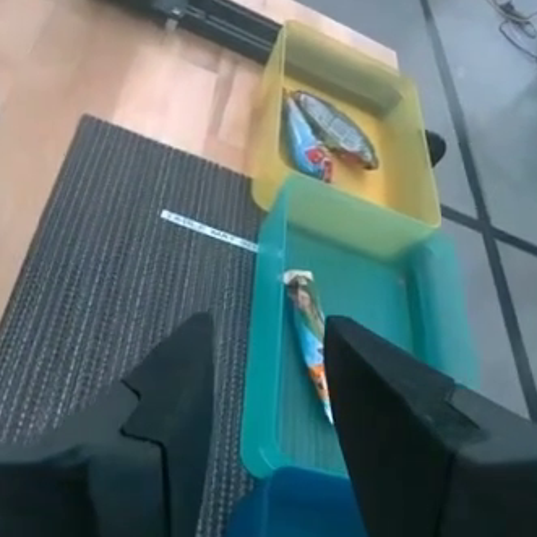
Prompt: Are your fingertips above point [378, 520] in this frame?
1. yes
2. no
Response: 1

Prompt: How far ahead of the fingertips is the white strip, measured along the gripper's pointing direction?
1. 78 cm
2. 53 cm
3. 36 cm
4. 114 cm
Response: 3

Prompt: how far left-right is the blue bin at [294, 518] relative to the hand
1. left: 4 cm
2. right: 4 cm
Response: 2

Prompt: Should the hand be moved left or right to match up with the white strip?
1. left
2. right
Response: 1

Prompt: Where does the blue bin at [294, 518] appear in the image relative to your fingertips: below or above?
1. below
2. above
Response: 1

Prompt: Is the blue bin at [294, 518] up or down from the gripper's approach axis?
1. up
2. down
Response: 2

